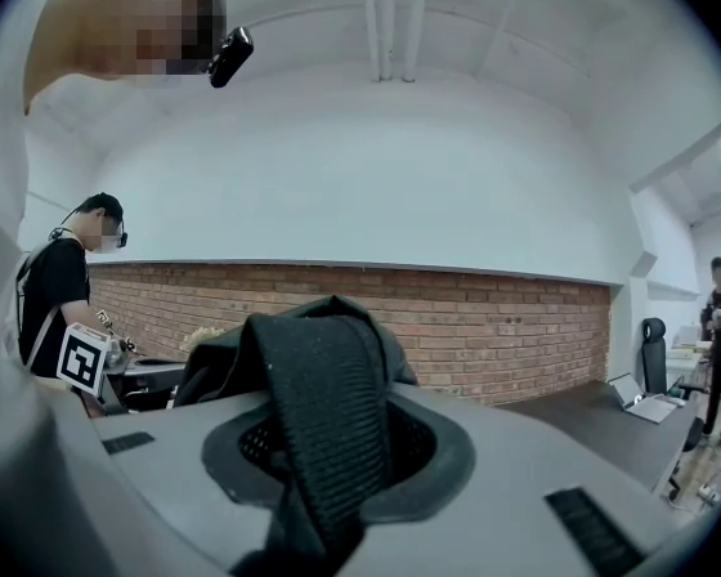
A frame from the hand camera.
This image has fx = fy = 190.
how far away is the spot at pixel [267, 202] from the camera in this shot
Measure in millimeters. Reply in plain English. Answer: Close to 850 millimetres.
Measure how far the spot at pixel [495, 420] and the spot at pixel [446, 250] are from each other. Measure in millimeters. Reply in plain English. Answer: It's about 838 millimetres.
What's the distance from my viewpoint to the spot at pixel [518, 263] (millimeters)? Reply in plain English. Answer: Looks like 788 millimetres.
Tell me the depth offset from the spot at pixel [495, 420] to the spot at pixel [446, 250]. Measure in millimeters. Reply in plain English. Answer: Roughly 745 millimetres farther from the camera.
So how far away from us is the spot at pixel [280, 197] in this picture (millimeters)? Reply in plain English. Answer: It's about 852 millimetres away.
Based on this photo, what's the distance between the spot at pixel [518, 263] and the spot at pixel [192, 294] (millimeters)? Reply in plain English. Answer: Around 1779 millimetres.
